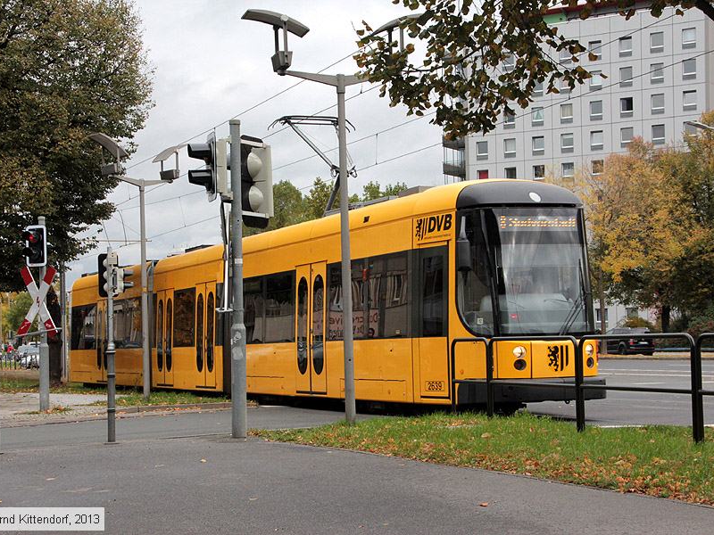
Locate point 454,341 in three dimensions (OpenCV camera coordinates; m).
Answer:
(1.35, 1.03, 14.91)

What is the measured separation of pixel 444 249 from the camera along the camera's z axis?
15832mm

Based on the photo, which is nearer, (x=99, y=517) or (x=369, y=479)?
(x=99, y=517)

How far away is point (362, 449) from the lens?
1148cm

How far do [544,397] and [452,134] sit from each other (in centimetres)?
466

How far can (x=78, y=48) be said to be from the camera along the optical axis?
3437 cm

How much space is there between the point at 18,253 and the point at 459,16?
27336 millimetres

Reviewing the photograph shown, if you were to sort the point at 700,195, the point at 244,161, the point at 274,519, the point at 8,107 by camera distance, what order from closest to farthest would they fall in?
1. the point at 274,519
2. the point at 244,161
3. the point at 8,107
4. the point at 700,195

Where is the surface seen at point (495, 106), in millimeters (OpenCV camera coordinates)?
(1345, -1561, 10433)

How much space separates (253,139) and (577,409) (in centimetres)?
499

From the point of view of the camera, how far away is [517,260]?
50.3ft

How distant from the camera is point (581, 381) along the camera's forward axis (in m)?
11.8

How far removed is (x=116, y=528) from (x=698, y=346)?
5.78 meters

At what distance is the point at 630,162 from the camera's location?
56796mm

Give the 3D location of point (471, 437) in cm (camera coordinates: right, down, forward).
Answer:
(120, 178, 1125)

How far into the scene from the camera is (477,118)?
10457 mm

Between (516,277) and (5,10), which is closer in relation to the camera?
(516,277)

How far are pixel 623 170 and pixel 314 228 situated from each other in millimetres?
39325

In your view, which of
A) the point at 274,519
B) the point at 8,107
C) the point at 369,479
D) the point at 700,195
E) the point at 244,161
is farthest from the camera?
the point at 700,195

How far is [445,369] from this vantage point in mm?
15574

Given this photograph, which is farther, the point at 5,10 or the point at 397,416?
the point at 5,10

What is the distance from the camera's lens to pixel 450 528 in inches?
267

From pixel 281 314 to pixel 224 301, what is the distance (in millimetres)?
7081
